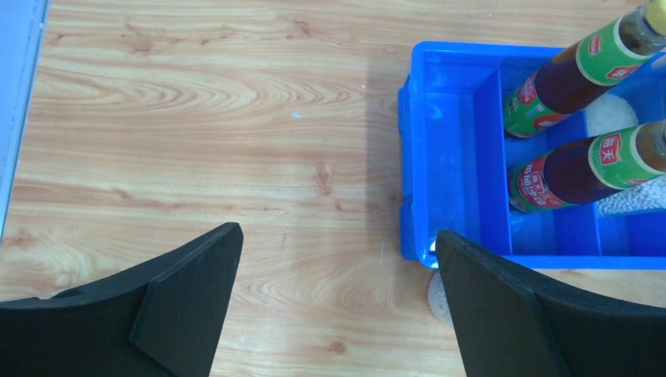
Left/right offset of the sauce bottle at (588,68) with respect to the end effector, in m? right: 0.181 metres
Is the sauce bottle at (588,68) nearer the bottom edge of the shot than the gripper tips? no
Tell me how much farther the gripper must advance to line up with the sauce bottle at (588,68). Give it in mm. around 149 millimetres
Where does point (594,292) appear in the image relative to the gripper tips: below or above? below
